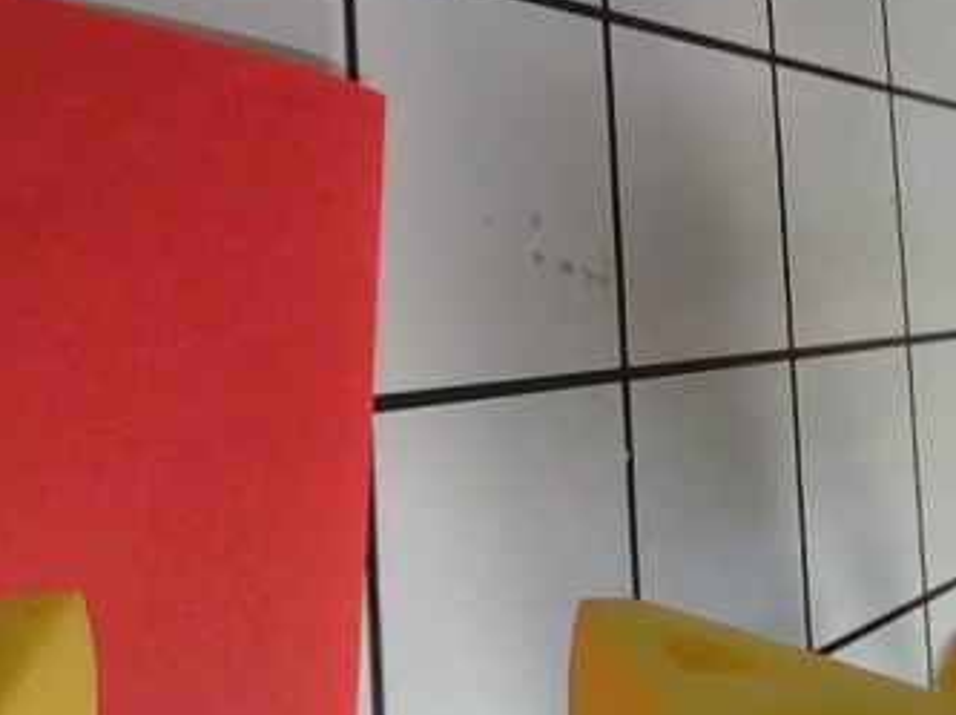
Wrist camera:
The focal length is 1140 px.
fingers to the red paper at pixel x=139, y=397 how far About 4.6 inches
